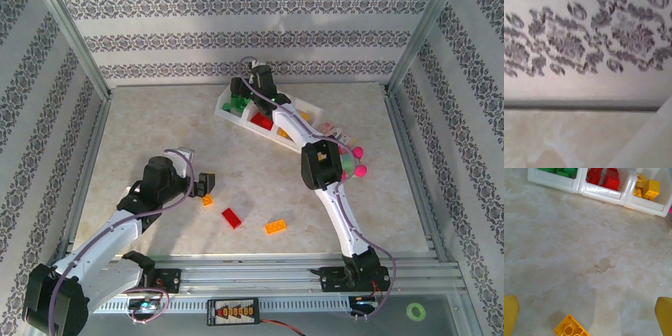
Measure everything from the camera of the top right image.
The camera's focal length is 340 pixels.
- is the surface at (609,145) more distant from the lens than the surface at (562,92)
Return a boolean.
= False
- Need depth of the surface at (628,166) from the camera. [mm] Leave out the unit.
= 158
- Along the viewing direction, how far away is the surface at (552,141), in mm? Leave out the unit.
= 311
